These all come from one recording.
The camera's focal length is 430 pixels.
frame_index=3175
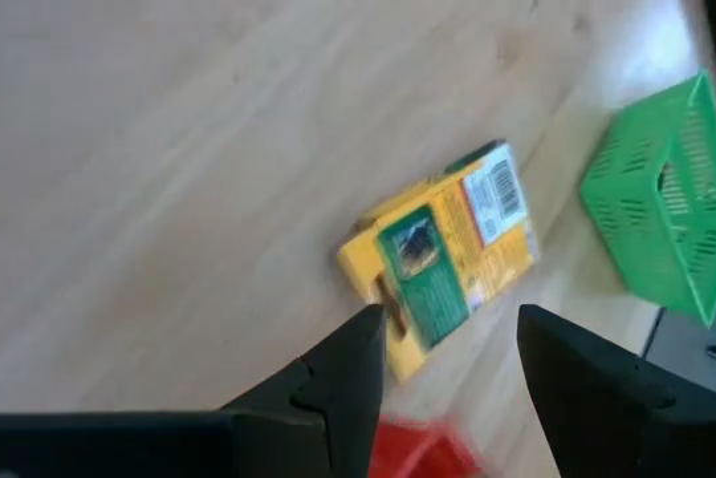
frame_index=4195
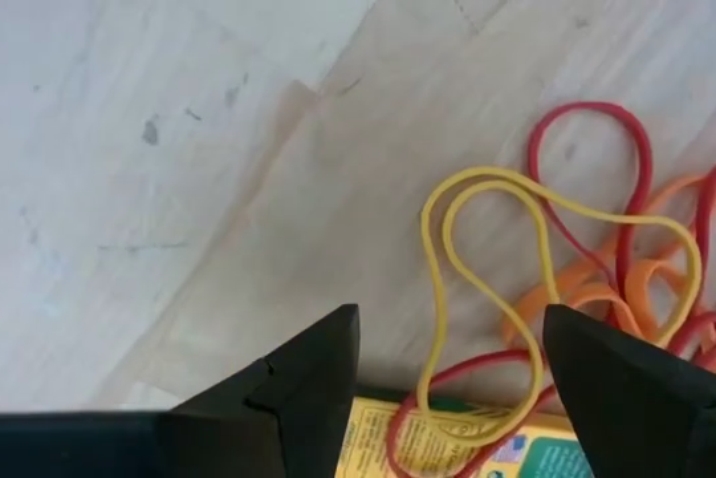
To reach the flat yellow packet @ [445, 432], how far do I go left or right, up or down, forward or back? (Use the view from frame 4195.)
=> 0.00 meters left, 0.04 meters down and 0.00 meters back.
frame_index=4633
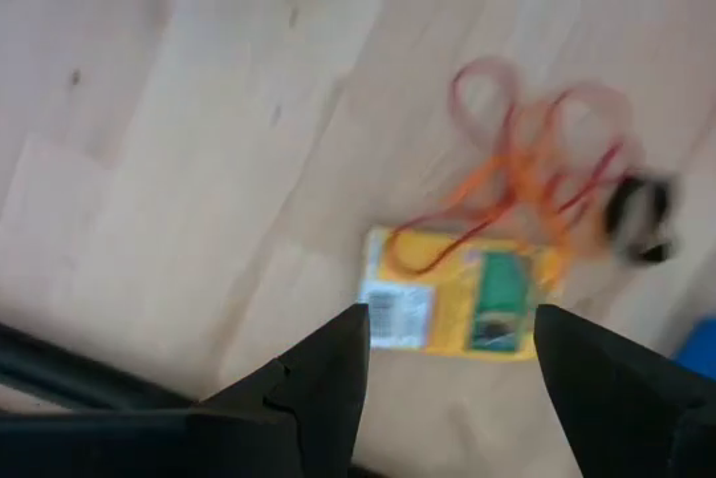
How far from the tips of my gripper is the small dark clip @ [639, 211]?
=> Approximately 0.18 meters.
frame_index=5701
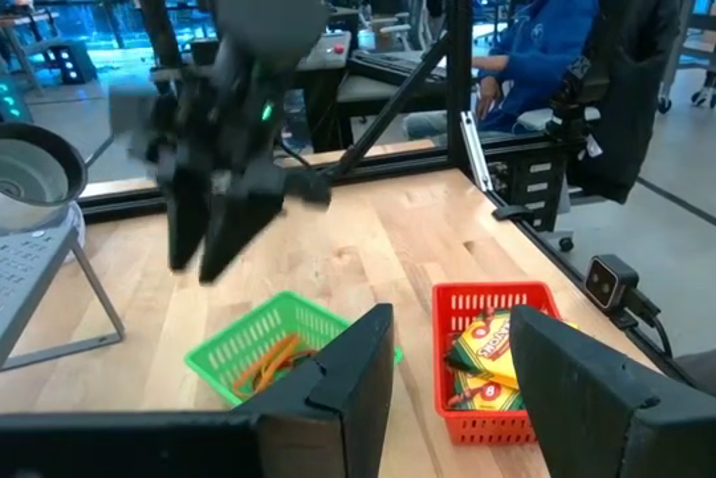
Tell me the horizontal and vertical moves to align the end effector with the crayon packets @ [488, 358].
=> 0.05 meters right and 0.16 meters down.
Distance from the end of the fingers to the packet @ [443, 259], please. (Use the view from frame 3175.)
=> Approximately 0.09 meters.
